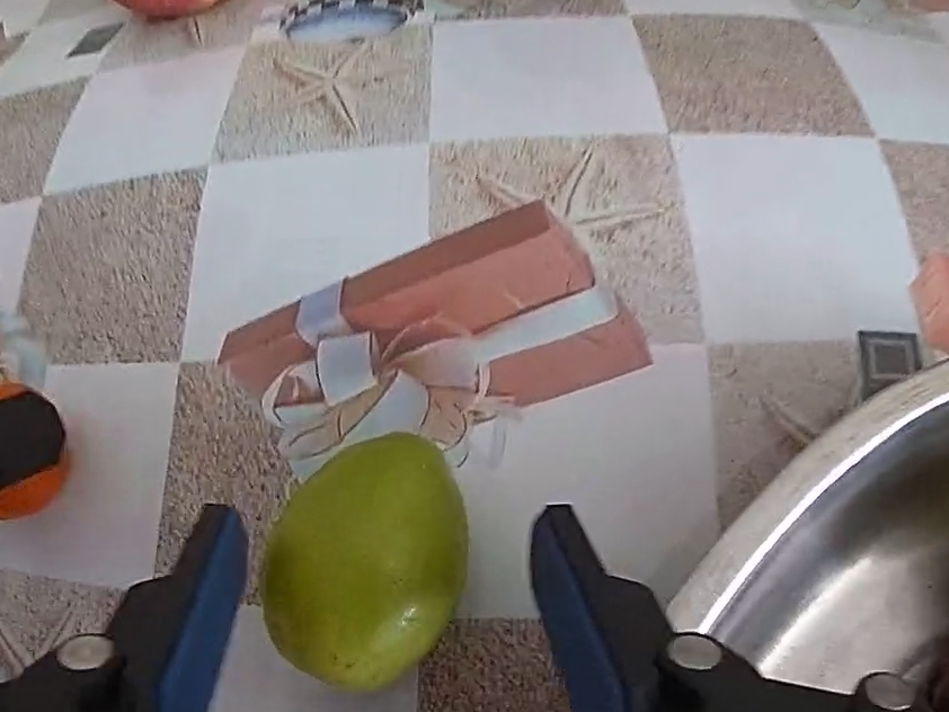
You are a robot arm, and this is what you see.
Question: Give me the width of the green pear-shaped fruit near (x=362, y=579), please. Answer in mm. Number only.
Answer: 35

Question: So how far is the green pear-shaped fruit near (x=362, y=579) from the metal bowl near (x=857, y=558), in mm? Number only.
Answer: 106

